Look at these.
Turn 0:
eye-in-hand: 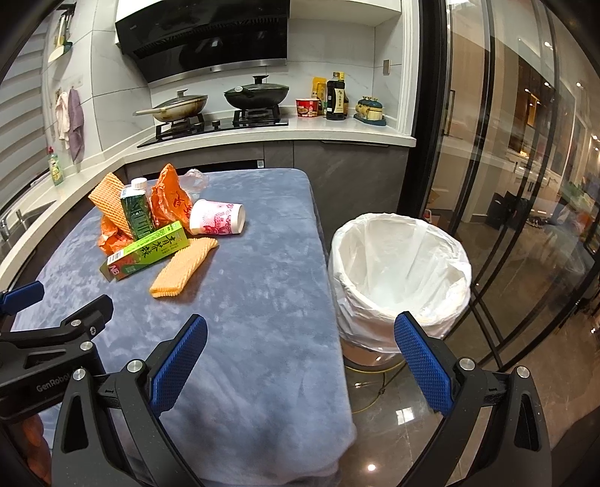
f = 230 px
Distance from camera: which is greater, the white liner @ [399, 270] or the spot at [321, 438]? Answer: the white liner @ [399, 270]
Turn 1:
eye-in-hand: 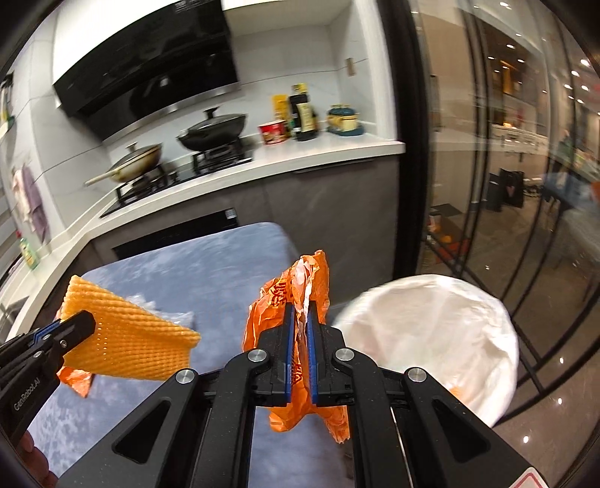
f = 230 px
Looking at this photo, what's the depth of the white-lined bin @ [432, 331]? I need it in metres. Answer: 0.346 meters
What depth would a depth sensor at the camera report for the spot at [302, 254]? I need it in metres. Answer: 0.943 meters
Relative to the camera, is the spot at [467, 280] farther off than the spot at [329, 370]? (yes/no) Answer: yes
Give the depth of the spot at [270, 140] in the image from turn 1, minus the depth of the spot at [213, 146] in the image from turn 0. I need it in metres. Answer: 0.177 meters
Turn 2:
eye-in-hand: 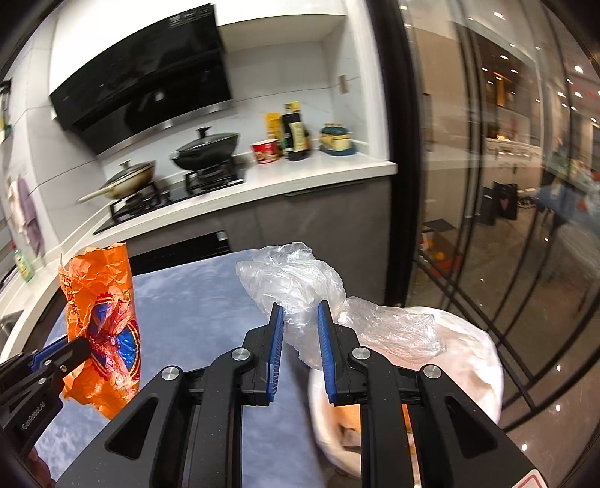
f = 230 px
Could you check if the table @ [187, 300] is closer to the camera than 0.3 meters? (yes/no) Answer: no
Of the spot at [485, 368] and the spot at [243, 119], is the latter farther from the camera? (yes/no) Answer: yes
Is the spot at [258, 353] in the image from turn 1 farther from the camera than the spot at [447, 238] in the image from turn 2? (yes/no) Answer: no
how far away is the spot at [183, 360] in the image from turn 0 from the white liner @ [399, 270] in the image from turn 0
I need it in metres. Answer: 0.507 meters
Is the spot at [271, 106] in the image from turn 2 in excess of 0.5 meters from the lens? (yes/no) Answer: yes
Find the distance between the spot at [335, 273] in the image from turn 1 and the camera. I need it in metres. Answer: 1.040 meters
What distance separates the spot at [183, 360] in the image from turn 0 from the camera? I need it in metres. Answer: 0.082 meters
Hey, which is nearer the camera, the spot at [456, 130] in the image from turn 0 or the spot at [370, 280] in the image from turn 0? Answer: the spot at [370, 280] in the image from turn 0
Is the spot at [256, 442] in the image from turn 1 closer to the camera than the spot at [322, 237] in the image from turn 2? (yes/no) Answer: yes
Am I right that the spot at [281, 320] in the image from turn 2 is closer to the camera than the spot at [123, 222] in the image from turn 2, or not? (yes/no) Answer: yes
